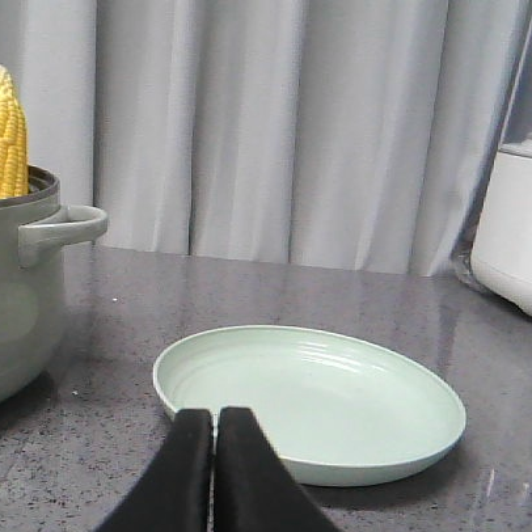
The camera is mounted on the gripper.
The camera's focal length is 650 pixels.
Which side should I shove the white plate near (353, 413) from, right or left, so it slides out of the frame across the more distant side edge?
right
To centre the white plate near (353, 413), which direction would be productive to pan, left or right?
right
